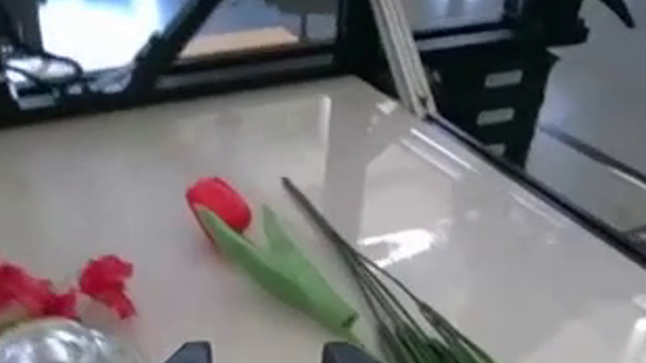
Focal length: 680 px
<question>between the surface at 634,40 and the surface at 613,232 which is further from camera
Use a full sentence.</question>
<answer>Given the surface at 634,40 and the surface at 613,232, the farther one from the lens is the surface at 634,40.</answer>
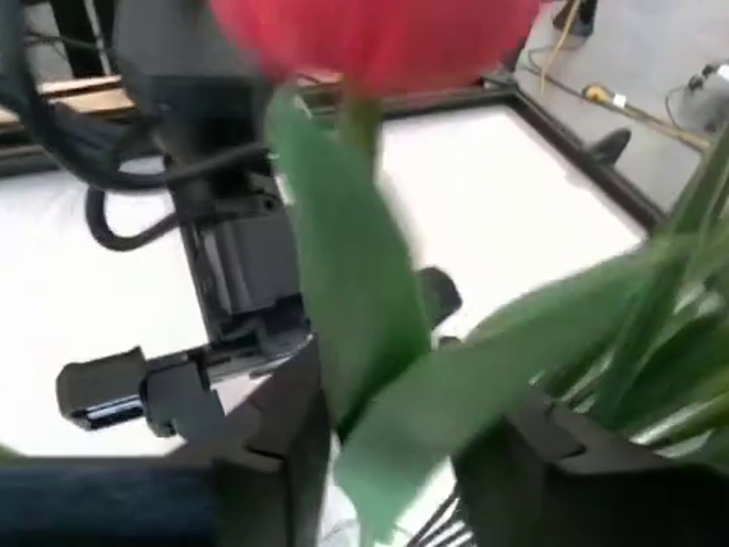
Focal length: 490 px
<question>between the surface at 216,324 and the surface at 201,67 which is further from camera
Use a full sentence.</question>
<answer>Given the surface at 216,324 and the surface at 201,67, the farther one from the lens is the surface at 216,324.</answer>
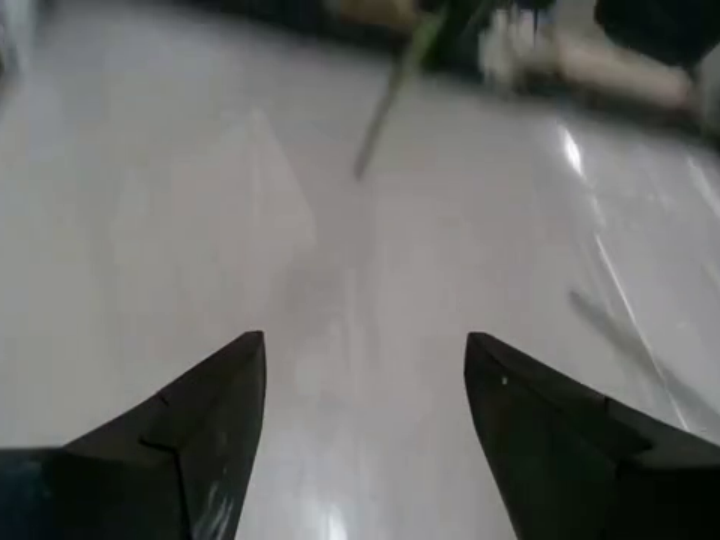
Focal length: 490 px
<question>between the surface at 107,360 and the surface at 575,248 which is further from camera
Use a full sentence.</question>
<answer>Given the surface at 107,360 and the surface at 575,248, the farther one from the lens is the surface at 575,248.</answer>
